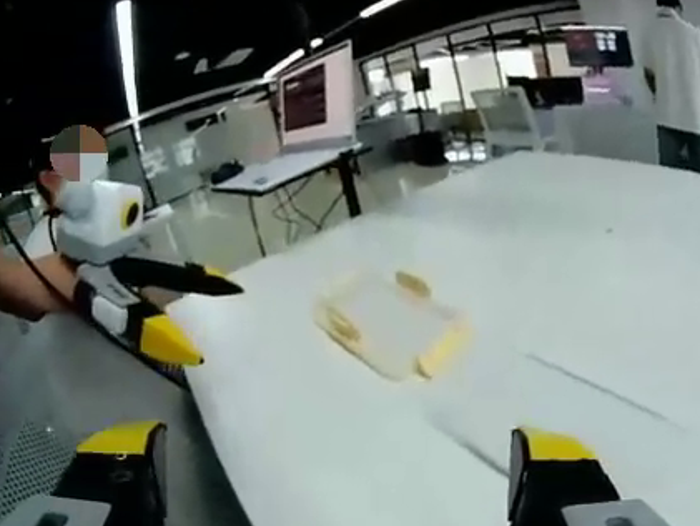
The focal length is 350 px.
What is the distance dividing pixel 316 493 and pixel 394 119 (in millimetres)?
5440

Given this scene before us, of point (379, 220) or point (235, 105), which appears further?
point (235, 105)

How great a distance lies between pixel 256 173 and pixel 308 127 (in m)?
0.197

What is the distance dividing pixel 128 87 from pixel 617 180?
5458mm

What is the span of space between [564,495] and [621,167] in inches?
41.68

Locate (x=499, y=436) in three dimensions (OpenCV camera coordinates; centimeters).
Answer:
(11.1, 12.4, 21.8)

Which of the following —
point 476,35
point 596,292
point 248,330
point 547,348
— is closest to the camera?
point 547,348

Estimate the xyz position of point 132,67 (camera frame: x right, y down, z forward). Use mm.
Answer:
(-2750, -2583, 3399)

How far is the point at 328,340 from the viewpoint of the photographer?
38.3 centimetres

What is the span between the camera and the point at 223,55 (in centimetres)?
432.6

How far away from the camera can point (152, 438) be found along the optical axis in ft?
0.283

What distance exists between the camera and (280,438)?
0.868 ft

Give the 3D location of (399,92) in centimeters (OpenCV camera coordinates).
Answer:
(81.4, -269.2, 507.8)

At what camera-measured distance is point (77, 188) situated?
0.222 meters

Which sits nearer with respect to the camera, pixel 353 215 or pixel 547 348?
pixel 547 348

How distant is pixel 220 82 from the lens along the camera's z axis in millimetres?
4776

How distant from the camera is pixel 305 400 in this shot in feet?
0.991

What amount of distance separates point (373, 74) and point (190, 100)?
2.976m

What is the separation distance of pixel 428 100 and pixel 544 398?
541.8cm

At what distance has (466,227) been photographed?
0.586 m

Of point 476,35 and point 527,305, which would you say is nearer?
point 527,305

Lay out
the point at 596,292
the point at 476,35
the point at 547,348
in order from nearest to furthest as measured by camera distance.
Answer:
the point at 547,348, the point at 596,292, the point at 476,35

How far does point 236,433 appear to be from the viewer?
27.7 cm
